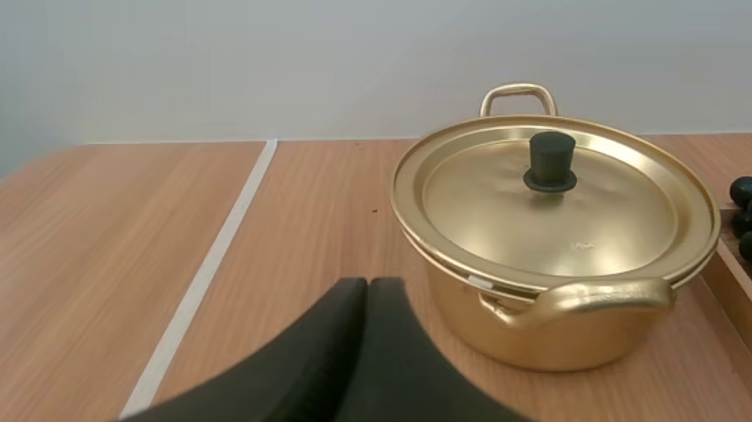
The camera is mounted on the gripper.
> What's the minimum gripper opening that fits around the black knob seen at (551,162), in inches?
0.8in
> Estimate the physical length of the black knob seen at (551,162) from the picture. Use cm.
3.1cm
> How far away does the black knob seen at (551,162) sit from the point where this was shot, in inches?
10.6in
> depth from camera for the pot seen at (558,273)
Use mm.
234mm
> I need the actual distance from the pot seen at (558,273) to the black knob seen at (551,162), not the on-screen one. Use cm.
6.3cm
